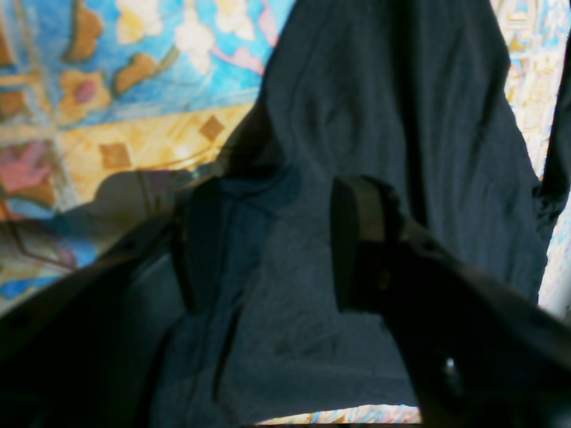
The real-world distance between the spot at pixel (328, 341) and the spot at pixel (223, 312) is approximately 7 cm.
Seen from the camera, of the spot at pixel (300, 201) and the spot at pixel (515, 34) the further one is the spot at pixel (515, 34).
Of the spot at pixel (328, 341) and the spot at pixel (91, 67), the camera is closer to the spot at pixel (91, 67).
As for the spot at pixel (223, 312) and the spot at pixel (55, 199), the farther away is the spot at pixel (223, 312).
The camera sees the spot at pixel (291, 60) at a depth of 13 cm.
